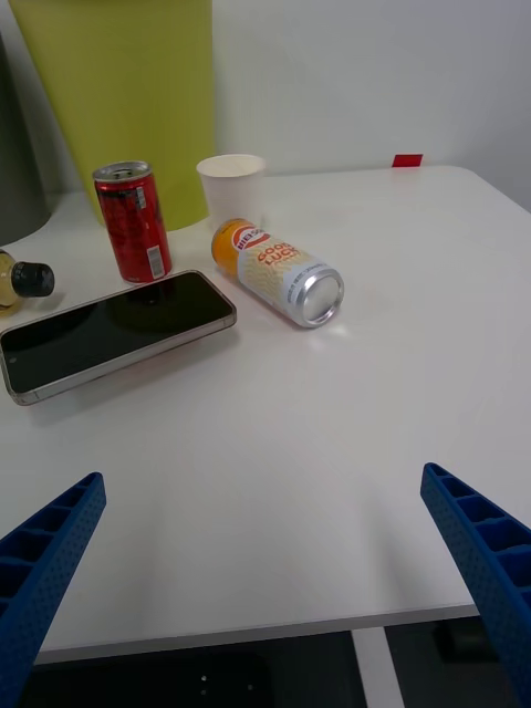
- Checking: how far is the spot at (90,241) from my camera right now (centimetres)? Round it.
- 51 cm
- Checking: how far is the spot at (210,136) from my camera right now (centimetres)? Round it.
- 51 cm
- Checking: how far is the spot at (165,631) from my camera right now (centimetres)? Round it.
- 20 cm
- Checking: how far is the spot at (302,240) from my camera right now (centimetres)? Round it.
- 49 cm
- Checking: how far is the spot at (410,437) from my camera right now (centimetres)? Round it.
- 28 cm
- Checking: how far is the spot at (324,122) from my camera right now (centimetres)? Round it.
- 62 cm
